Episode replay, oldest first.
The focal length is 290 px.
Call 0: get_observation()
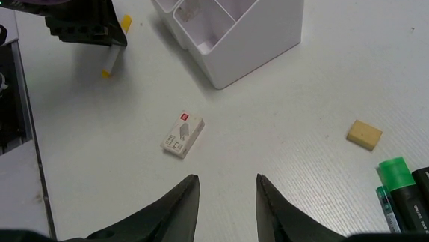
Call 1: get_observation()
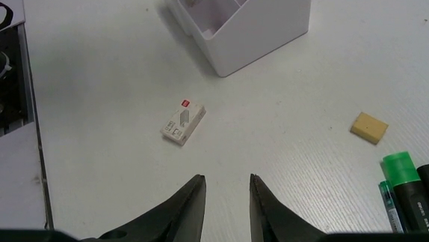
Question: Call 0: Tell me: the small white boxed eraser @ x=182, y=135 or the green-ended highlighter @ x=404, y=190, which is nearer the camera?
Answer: green-ended highlighter

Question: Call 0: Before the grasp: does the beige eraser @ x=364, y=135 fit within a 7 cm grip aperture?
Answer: Yes

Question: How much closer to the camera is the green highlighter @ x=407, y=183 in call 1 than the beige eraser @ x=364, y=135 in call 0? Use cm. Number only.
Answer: 4.6

